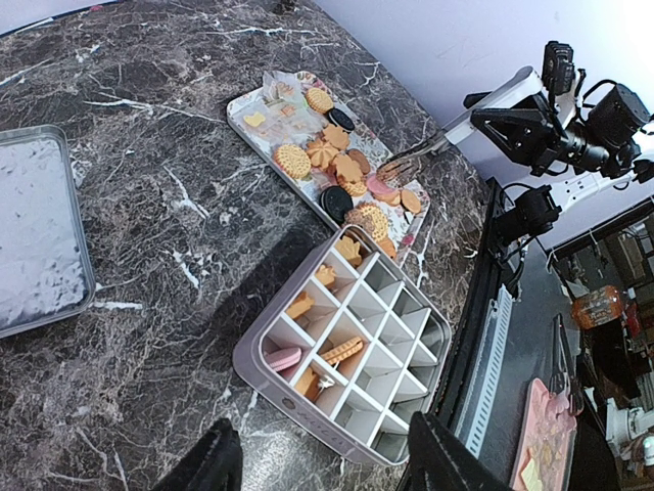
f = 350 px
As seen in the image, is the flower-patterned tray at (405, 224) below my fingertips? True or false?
False.
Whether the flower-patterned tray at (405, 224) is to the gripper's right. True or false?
true
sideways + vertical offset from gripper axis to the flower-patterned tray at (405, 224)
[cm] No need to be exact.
Move 12 cm to the right and 9 cm down.
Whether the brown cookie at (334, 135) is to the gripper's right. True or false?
true
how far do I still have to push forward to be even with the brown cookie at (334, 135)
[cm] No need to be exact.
About 43 cm.
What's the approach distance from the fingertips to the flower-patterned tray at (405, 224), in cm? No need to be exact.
It's 41 cm.
